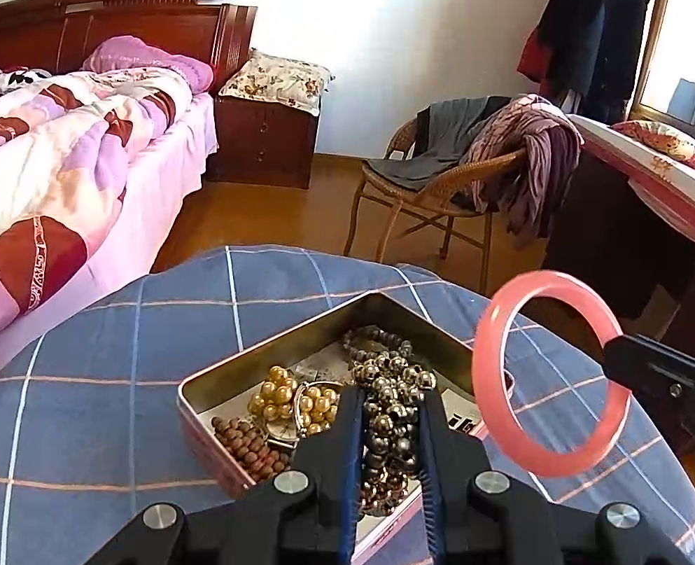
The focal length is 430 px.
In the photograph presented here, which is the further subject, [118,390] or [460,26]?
[460,26]

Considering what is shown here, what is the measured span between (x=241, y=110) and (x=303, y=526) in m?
2.163

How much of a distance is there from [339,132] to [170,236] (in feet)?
4.164

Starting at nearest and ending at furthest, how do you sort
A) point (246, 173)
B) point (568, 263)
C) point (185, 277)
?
point (185, 277) < point (568, 263) < point (246, 173)

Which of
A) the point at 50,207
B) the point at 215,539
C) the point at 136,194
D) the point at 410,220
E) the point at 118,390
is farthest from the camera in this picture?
the point at 410,220

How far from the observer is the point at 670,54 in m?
1.859

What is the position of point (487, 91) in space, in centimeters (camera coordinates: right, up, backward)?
(86.2, 121.4, -242.9)

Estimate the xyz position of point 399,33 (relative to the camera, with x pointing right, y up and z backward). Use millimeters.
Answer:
(270, 1435, -2179)

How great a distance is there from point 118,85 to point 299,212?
1.019 metres

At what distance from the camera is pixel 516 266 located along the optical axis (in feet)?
6.012

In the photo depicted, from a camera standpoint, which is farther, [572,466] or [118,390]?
[118,390]

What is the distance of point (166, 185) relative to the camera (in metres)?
1.280

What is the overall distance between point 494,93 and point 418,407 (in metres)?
2.795

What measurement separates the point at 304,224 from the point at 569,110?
4.796 feet

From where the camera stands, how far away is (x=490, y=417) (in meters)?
0.126

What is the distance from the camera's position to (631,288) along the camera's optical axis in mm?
1540

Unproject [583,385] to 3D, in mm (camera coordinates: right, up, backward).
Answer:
(220, -97, -353)

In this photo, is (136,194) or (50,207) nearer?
(50,207)

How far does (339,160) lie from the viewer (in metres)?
2.577

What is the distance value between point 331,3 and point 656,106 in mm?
2105

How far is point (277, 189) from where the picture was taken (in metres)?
2.200

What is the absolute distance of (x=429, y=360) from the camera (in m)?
0.358

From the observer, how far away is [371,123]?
2.470m
